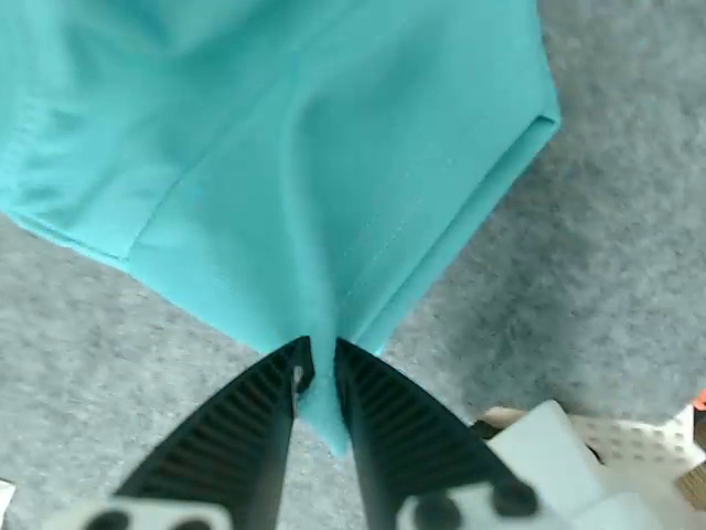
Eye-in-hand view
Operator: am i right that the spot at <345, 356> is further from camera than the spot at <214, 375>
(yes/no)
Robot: no
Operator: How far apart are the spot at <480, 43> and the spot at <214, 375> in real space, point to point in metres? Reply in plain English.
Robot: approx 0.146 m
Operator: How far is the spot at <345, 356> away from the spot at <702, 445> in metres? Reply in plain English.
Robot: Around 0.187 m, point to point.
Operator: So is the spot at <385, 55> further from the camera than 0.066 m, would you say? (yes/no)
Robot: yes
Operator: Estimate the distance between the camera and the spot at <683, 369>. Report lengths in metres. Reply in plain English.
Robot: That's 0.193 m.
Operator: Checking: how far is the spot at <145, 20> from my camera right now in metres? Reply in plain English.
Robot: Somewhere near 0.137 m.
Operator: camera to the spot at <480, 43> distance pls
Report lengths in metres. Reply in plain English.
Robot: The depth is 0.140 m.
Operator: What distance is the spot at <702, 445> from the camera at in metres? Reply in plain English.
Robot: About 0.216 m from the camera.
